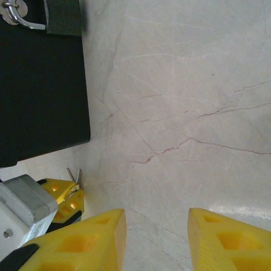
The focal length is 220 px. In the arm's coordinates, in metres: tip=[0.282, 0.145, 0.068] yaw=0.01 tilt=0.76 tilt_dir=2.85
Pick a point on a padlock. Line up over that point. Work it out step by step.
Padlock: pixel (61, 16)
Going straight down, the gripper lands at: (221, 175)
Offset right in the image: about -0.128 m
Offset up in the image: about 0.107 m
Image right, in the arm's axes = (cos(yaw), sin(yaw)) = (cos(0.01), sin(0.01)) = (1.000, 0.010)
Image up, in the arm's axes = (-sin(yaw), cos(yaw)) = (-0.010, 1.000)
Move = offset right * image right + offset up * image up = -0.128 * (1.000, 0.010) + 0.107 * (-0.010, 1.000) = (-0.129, 0.106) m
Goal = tip + move = (0.282, 0.145) + (-0.129, 0.106) = (0.153, 0.251) m
Length of the move = sqrt((-0.129)^2 + 0.106^2) = 0.167 m
Lined up before the move (within 0.02 m)? 0.167 >= 0.02, so no
